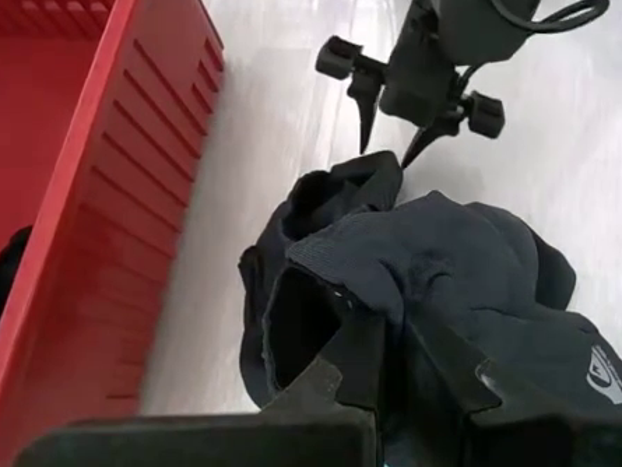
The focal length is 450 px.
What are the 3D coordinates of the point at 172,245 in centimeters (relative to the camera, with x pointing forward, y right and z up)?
(52.4, -15.4, -1.4)

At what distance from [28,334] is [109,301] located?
0.10 m

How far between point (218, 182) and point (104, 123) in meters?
0.21

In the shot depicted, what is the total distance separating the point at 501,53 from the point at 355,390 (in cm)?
31.7

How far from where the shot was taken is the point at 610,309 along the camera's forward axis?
0.42 meters

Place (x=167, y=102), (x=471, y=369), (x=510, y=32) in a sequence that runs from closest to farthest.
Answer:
(x=471, y=369)
(x=510, y=32)
(x=167, y=102)

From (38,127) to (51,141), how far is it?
3.1cm

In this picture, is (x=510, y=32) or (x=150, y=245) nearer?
(x=510, y=32)

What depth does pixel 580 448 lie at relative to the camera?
0.109 ft

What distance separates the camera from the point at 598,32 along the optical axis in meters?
0.53

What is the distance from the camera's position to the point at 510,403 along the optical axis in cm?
5.7

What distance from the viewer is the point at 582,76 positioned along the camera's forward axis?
1.700 feet

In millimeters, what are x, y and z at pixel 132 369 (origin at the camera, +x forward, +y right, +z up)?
(457, -175, -135)

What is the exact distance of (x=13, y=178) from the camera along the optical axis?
583mm

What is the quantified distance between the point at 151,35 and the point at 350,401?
0.43 meters

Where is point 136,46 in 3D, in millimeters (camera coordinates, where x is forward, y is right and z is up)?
(389, -143, 154)

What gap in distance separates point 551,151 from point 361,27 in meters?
0.30

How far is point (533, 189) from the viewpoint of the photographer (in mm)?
480

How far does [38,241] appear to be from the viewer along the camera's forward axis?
313 millimetres

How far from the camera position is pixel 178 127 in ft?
1.61

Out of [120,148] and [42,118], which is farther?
[42,118]

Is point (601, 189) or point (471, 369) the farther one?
point (601, 189)

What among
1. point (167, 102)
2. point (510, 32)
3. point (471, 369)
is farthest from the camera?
point (167, 102)
